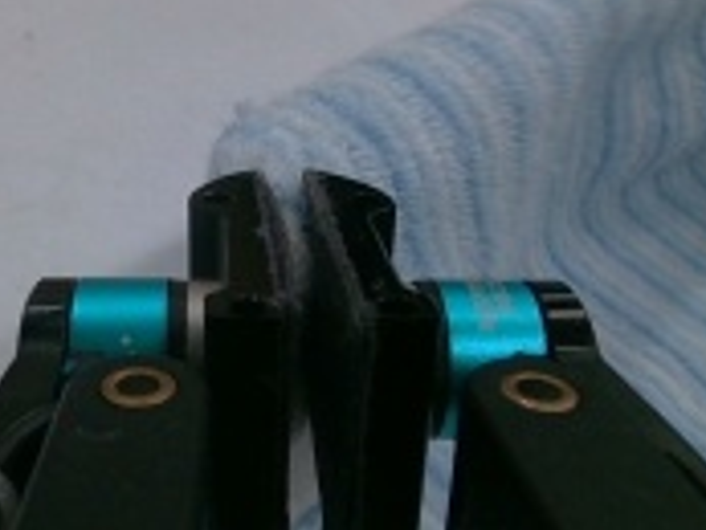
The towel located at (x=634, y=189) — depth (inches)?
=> It's about 10.1 inches away.
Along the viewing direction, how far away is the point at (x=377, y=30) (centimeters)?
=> Around 29.6 centimeters.
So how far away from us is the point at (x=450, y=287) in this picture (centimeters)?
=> Somewhere near 8.7 centimeters.
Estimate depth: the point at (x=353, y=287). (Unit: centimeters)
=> Its depth is about 8.3 centimeters.
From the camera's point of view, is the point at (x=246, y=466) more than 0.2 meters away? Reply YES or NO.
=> NO.
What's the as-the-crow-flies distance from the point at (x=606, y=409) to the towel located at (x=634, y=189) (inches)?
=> I get 7.6 inches.
